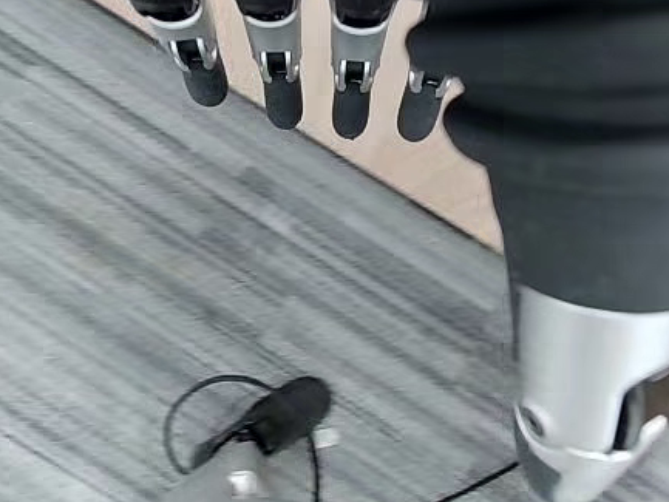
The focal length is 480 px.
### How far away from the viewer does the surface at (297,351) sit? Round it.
62 centimetres

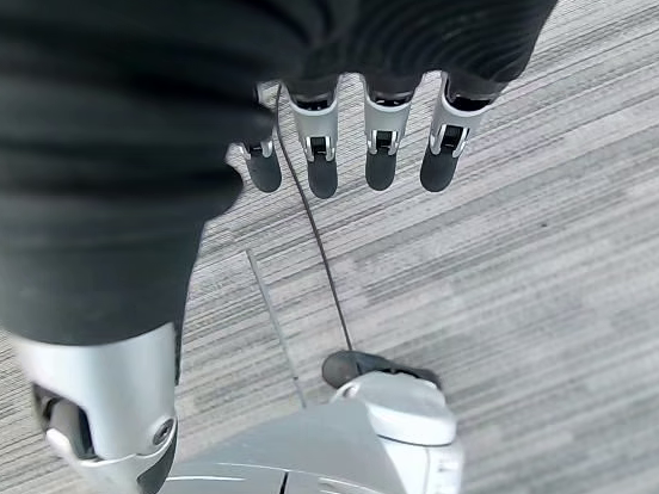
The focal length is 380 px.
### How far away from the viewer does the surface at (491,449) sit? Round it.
55 centimetres

